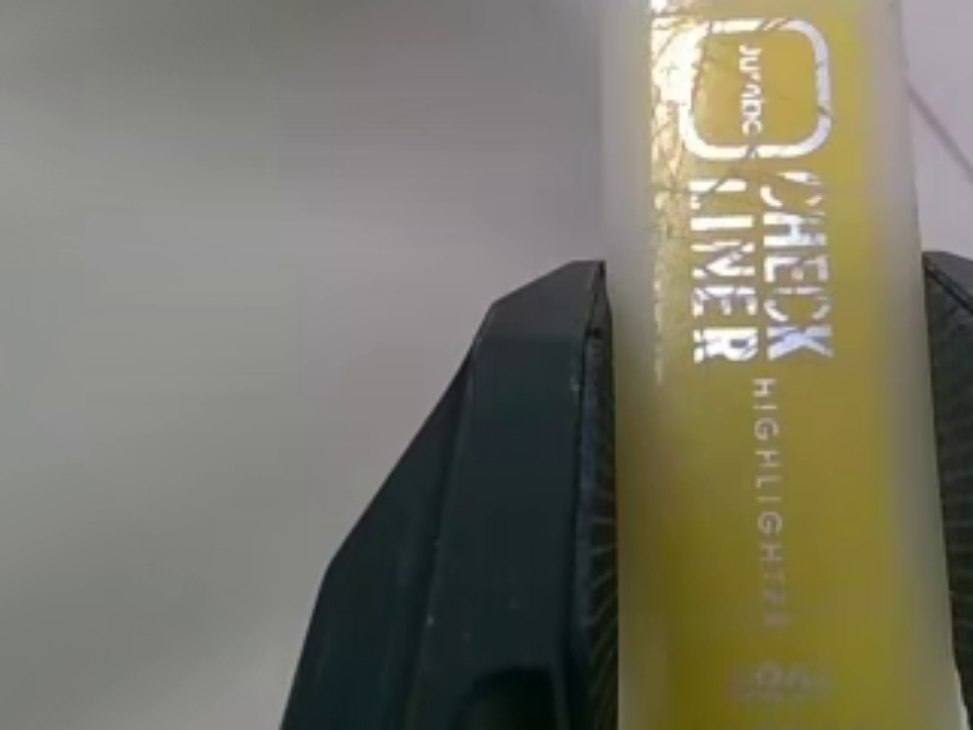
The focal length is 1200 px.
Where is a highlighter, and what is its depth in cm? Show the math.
Pixel: (750, 286)
Edges: (612, 270), (921, 262)
Span in the image = sqrt((921 - 612)**2 + (270 - 262)**2) = 309 px
Real span ~ 2.2 cm
Depth = focal length * real span / span in the image = 1200 * 2.2 / 309 = 8.5 cm
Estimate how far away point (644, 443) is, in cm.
8.4
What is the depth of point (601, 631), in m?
0.07
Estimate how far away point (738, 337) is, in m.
0.09
